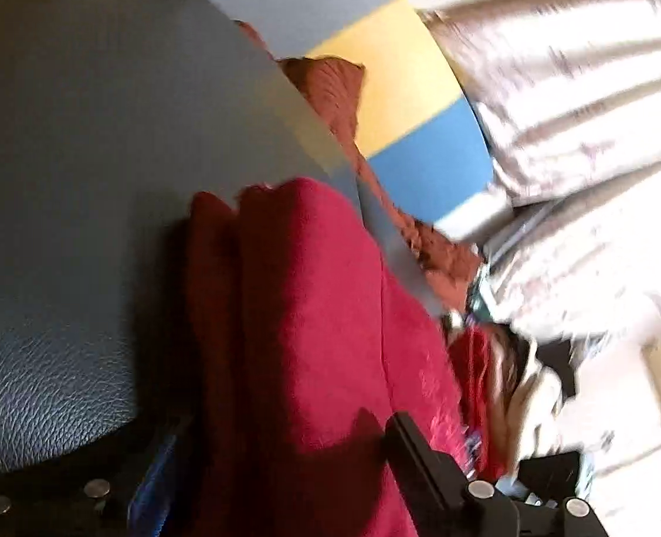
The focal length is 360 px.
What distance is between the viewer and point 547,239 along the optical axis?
1.50 meters

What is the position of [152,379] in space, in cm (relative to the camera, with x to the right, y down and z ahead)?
(-6.5, 3.9, 11.6)

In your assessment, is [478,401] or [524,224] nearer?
[478,401]

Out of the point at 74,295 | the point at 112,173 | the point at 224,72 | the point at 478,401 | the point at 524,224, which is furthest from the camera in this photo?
the point at 524,224

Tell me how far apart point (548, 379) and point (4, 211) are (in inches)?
32.90

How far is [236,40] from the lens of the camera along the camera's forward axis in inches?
14.37

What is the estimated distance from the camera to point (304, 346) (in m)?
0.11

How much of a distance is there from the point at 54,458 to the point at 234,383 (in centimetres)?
6.5

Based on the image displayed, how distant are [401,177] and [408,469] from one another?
1.15 metres

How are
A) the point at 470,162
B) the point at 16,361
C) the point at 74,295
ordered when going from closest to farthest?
1. the point at 16,361
2. the point at 74,295
3. the point at 470,162

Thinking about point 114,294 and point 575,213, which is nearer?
point 114,294

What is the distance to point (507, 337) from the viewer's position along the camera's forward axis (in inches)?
29.06

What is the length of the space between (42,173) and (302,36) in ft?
3.09

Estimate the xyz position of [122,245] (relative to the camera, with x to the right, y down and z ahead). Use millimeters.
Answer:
(-83, -12, 129)

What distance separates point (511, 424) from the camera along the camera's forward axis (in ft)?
1.81

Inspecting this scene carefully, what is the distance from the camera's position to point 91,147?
0.431 ft

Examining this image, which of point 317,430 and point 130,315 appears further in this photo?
point 130,315

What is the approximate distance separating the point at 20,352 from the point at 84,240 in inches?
2.02

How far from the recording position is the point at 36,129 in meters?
0.10

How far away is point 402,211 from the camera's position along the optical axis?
3.894 ft

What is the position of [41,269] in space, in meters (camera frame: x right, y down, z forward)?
(-0.095, -0.003, 0.092)

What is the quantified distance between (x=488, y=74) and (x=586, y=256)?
1.10 meters

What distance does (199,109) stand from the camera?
0.750 feet
